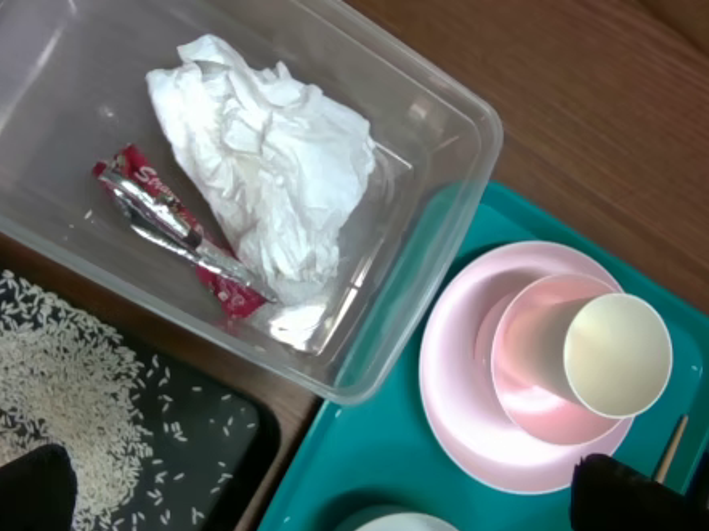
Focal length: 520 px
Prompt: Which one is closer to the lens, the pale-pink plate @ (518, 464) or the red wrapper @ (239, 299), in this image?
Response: the red wrapper

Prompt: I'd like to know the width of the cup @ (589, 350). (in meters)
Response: 0.070 m

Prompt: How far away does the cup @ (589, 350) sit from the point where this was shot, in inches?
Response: 12.9 in

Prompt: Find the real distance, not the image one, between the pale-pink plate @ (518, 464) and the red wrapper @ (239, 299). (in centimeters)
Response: 24.5 cm

